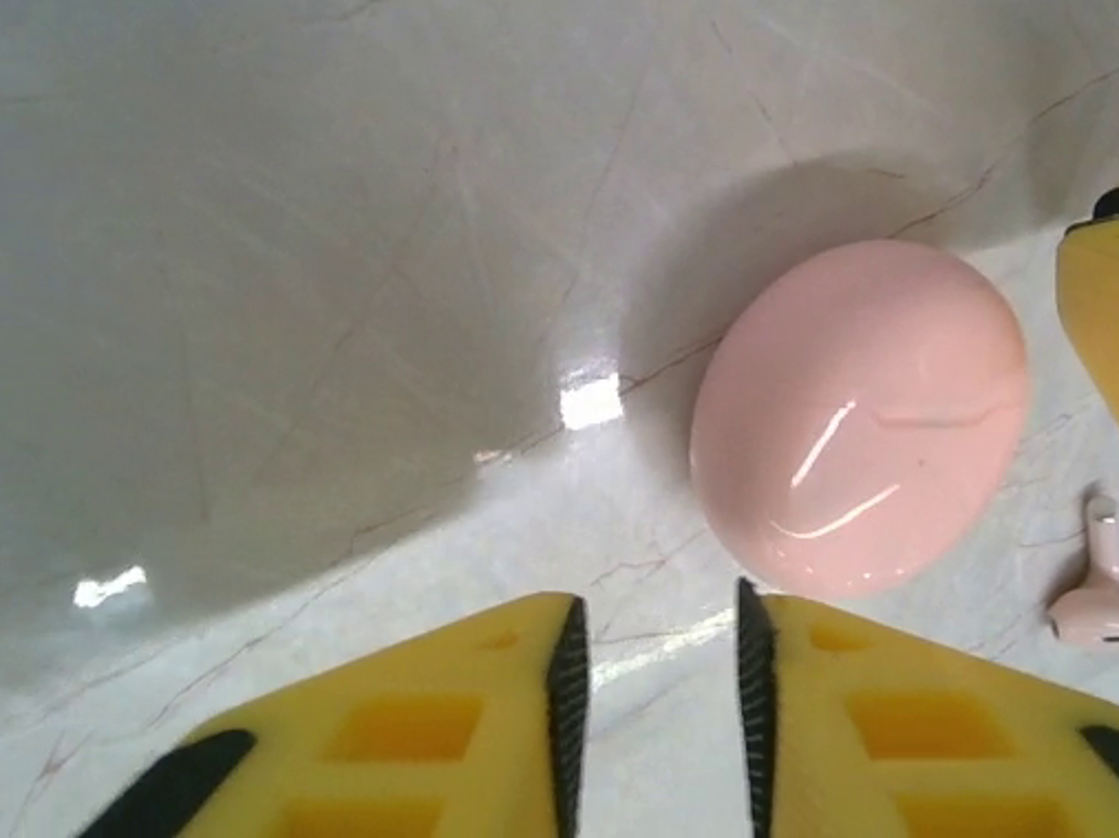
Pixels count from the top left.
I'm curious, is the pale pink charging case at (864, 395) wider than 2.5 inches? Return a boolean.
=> False
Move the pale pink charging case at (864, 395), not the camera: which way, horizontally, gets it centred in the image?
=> Left
